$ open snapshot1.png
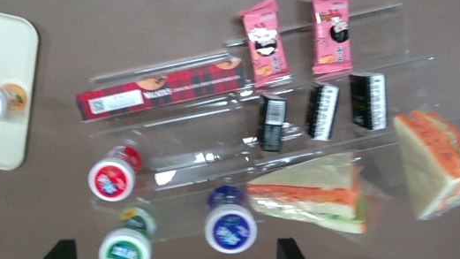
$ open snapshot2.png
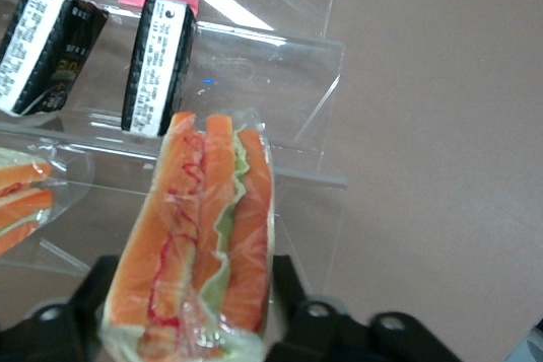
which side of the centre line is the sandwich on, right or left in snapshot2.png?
left

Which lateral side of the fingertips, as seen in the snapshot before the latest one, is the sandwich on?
right

